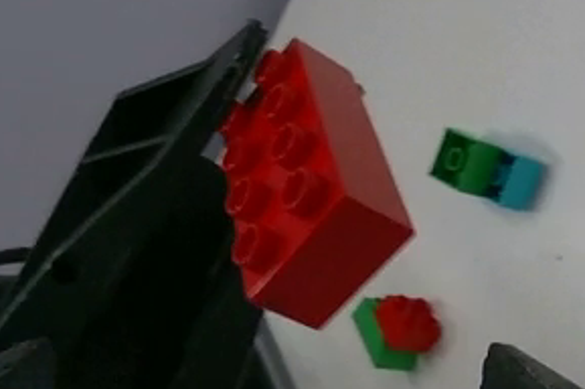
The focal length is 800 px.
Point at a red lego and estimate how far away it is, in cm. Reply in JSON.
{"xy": [312, 201], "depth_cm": 15.1}
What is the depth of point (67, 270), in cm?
21.4
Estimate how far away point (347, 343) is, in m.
0.606
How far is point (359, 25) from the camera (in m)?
0.657
